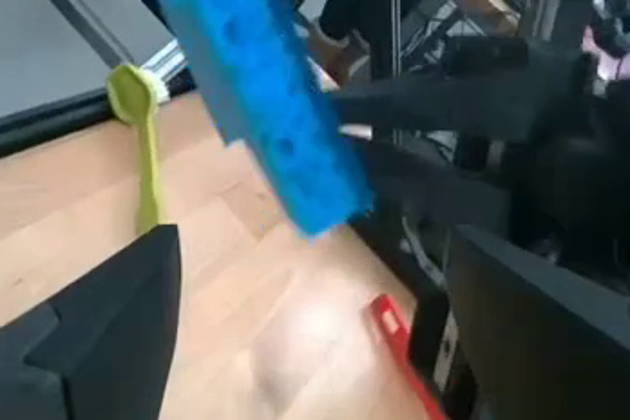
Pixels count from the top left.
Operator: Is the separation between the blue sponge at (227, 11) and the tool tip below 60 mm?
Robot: No.
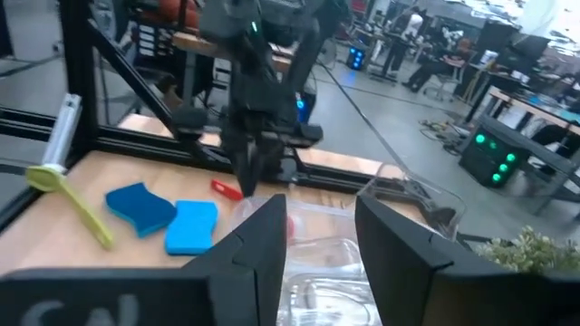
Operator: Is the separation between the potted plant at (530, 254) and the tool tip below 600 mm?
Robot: Yes.
